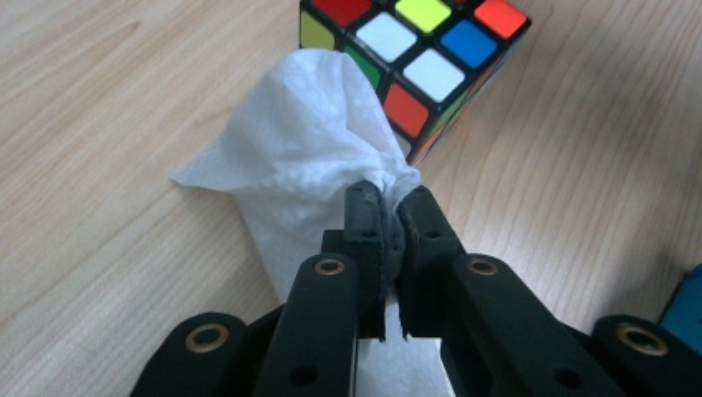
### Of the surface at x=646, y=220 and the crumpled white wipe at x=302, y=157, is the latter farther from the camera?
nope

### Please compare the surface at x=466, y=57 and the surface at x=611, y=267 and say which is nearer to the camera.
the surface at x=466, y=57

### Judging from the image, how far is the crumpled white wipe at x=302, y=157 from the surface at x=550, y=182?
12.7 cm

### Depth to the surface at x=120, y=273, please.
12.5 cm

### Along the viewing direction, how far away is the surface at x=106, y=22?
16.2 cm

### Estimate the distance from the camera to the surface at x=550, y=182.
16.4 cm

